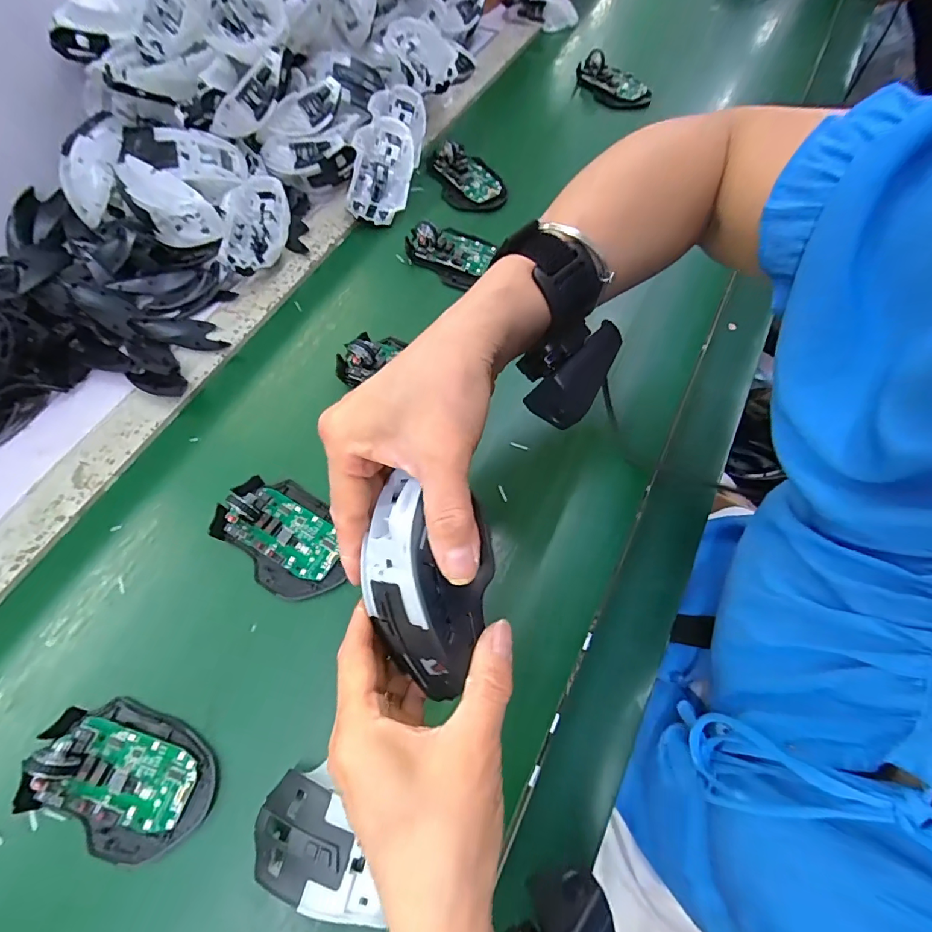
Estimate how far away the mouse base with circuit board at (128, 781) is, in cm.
28.5
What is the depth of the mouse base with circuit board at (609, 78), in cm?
63.9
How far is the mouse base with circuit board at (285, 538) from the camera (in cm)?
35.2
